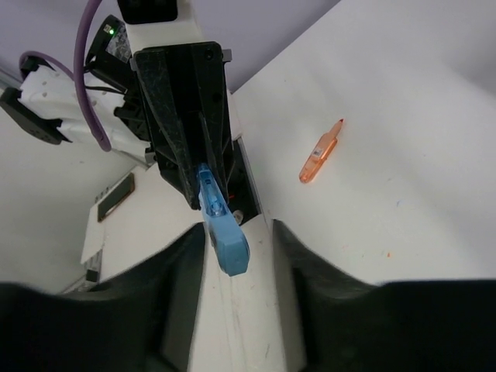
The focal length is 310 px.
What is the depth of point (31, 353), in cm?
3.6
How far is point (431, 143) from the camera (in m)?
0.379
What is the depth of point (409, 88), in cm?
43.3
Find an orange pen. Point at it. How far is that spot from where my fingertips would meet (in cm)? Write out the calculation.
Where the fingertips would meet: pixel (238, 228), depth ≈ 14.9 cm
Orange pen: pixel (320, 153), depth ≈ 46.7 cm
Forward = object depth − fingertip depth = 46.7 − 14.9 = 31.8 cm
Right of the fingertips ≈ 11.3 cm
Down from the fingertips ≈ -7.2 cm
Straight-line distance = √(forward² + right² + down²) = √(31.8² + 11.3² + (-7.2)²) = 34.5 cm
